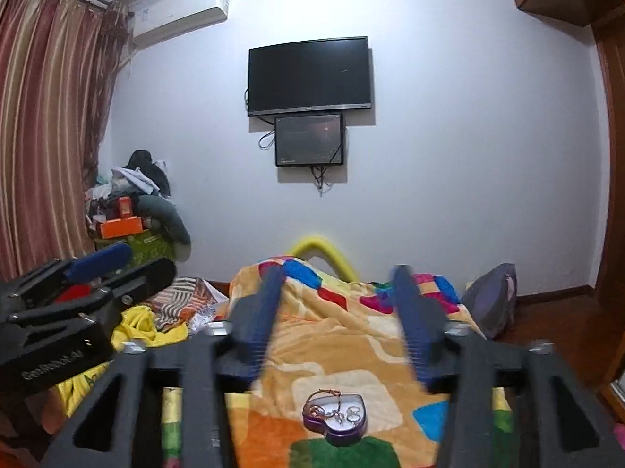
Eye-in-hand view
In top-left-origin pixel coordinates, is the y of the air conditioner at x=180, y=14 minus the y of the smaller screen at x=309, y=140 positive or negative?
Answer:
negative
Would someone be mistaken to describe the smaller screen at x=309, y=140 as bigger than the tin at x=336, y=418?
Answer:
no
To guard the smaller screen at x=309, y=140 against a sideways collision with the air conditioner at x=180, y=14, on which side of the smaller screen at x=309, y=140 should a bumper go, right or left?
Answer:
left
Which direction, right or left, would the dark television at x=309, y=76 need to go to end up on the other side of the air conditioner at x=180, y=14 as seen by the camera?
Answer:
left
